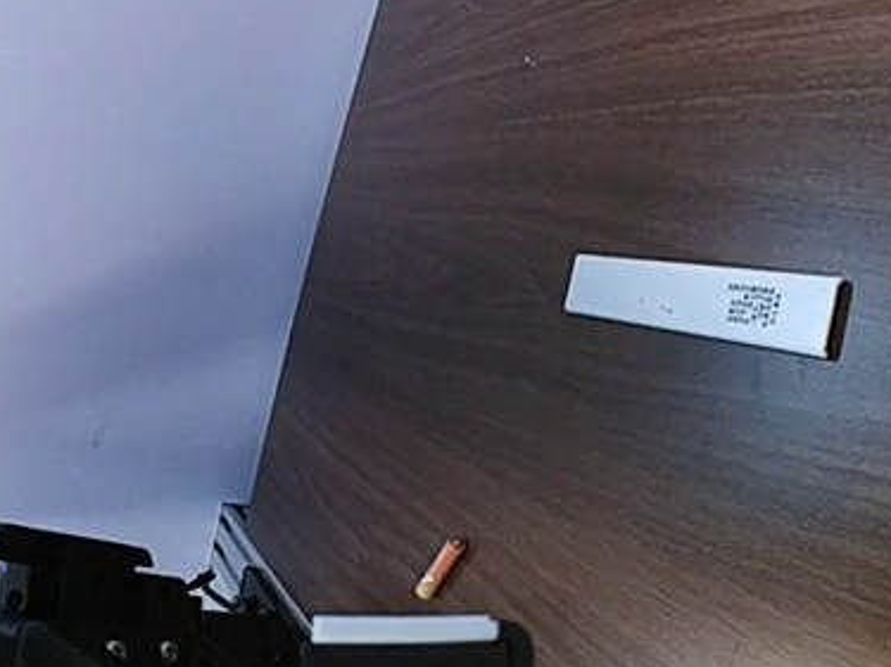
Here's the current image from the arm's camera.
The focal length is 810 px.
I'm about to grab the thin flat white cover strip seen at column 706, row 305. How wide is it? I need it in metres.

Something like 0.03 m.

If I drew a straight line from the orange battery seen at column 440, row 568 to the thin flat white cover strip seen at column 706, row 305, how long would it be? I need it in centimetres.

My estimate is 21 cm.

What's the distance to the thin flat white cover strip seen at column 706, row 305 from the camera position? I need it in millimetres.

308 mm, roughly.

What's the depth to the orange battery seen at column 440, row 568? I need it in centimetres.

It's 42 cm away.

